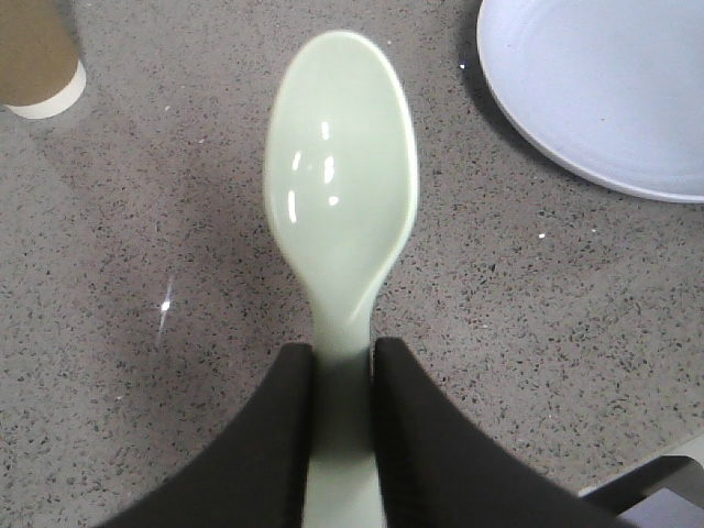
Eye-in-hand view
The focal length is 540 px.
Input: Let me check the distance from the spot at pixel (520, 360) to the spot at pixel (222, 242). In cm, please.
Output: Close to 18 centimetres.
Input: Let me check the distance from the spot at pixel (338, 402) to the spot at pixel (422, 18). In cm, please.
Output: Close to 34 centimetres.
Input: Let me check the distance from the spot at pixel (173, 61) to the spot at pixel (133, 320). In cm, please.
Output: Close to 19 centimetres.
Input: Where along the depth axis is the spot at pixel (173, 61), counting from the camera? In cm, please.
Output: Approximately 39 centimetres.
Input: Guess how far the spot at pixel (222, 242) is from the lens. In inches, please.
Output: Depth: 13 inches.
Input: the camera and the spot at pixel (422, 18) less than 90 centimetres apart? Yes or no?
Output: Yes
